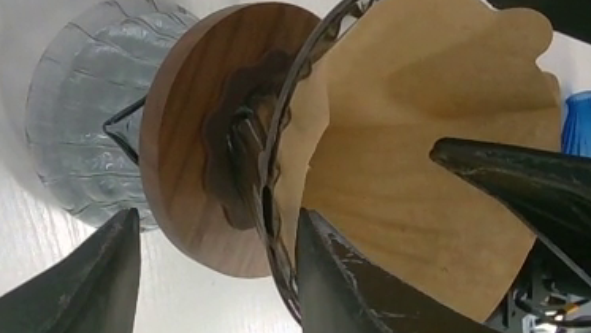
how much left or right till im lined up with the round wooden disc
Right 0.3in
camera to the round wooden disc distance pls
7.3in
